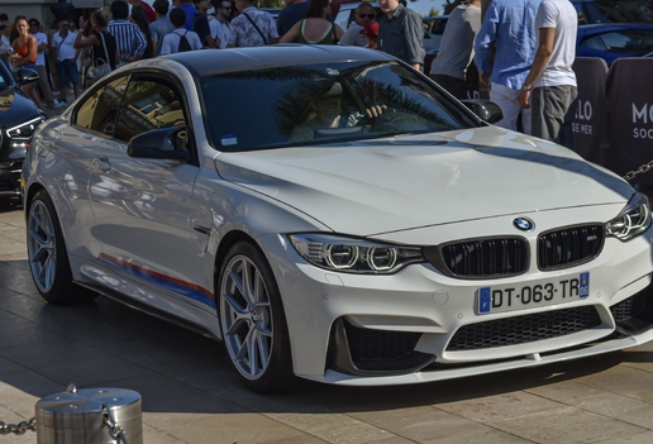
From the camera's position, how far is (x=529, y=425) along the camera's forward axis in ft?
16.2

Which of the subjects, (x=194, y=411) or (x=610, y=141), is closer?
(x=194, y=411)

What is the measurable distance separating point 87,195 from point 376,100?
1.78m

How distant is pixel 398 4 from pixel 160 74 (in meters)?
5.22

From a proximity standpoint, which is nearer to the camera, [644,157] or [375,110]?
[375,110]

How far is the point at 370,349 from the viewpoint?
17.1ft

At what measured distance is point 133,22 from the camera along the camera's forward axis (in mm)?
16145

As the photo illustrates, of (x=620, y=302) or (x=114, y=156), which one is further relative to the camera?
(x=114, y=156)

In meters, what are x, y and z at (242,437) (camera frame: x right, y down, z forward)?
(-0.34, 0.86, 5.01)

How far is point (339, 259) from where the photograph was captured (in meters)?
5.14

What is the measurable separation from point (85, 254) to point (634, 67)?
6.14 m

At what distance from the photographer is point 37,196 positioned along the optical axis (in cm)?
804

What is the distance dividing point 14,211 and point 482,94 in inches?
186

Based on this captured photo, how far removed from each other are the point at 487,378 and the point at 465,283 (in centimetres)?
73

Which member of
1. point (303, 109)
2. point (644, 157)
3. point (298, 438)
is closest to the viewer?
point (298, 438)

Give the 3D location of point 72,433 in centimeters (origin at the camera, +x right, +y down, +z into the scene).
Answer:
(-72, 60, 357)

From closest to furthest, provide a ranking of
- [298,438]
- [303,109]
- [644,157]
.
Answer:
[298,438] < [303,109] < [644,157]

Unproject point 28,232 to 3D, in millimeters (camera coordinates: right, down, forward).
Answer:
(-1945, 66, 8209)

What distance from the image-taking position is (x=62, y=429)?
3.58 metres

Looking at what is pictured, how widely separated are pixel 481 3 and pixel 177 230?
6.30 meters

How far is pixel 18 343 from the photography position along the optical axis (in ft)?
22.8

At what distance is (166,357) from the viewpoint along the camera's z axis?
6444 mm

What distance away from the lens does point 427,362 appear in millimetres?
5142
